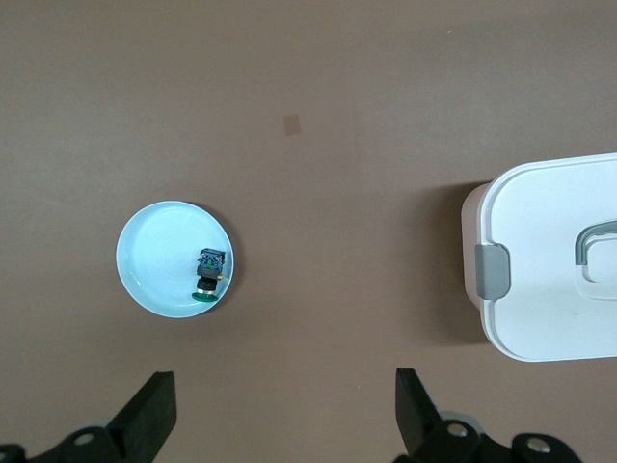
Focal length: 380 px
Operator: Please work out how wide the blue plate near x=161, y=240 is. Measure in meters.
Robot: Probably around 0.18m.
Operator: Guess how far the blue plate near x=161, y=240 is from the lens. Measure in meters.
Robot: 0.59m or so.
